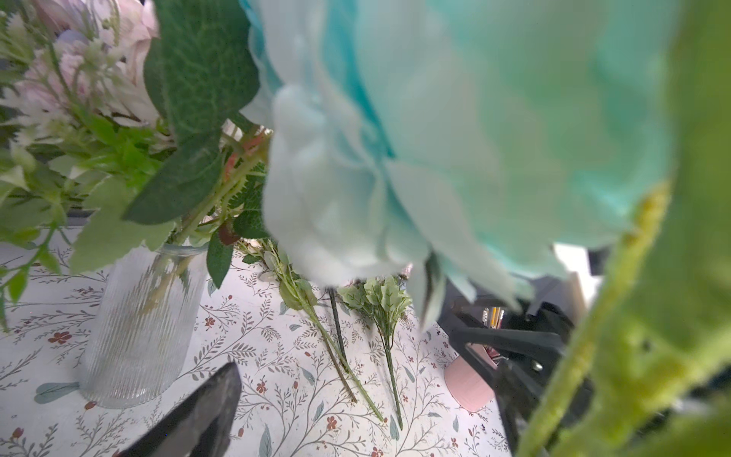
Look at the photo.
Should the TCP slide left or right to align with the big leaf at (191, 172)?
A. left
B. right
A.
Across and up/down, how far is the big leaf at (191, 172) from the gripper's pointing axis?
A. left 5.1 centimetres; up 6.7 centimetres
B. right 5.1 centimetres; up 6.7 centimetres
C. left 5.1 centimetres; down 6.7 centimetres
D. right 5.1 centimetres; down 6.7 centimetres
A.
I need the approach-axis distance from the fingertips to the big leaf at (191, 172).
1.5 centimetres.
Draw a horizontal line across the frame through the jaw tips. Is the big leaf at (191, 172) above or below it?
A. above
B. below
A.
